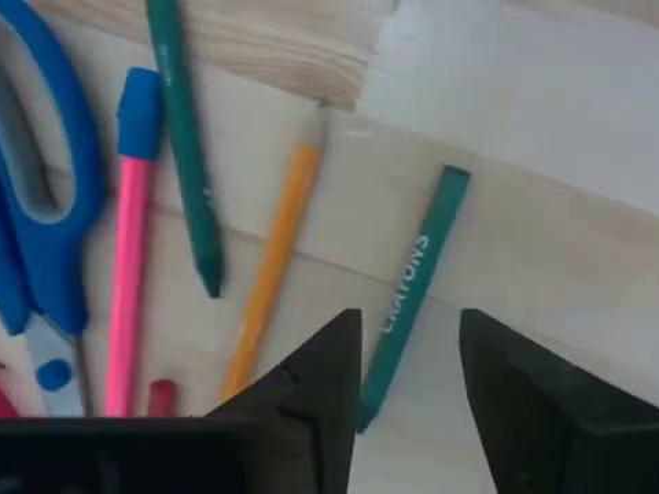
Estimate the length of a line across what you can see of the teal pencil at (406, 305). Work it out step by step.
Physical size ≈ 8.8 cm
Edge pixels: (359, 433), (458, 168)
Size in the image = √((458 - 359)² + (433 - 168)²) = 283 px
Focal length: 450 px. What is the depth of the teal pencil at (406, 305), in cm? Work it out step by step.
Distance = focal length · physical size / size in the image = 450 · 8.8 / 283 = 14.0 cm
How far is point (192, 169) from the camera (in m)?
0.131
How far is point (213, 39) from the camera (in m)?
0.126
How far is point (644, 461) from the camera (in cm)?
4.5
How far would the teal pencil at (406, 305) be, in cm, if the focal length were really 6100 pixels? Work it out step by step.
Distance = focal length · physical size / size in the image = 6100 · 8.8 / 283 = 189.7 cm
